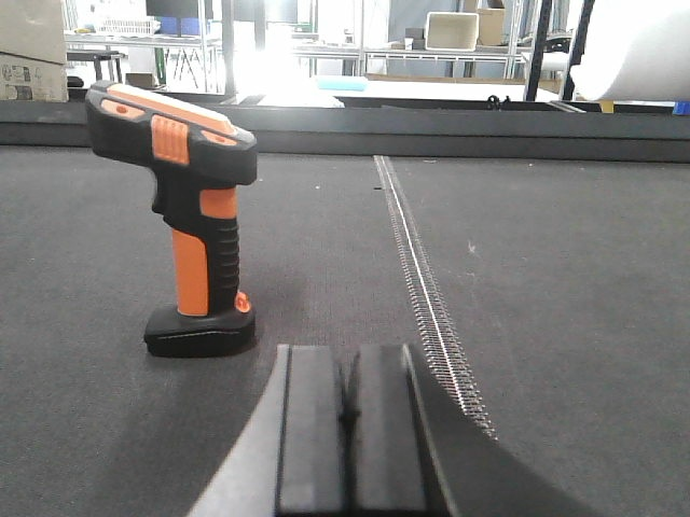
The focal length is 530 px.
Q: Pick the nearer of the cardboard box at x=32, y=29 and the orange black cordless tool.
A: The orange black cordless tool
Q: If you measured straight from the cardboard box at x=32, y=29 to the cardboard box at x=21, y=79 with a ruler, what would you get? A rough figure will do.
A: Approximately 107 millimetres
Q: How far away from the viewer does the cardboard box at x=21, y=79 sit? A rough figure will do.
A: Approximately 1030 millimetres
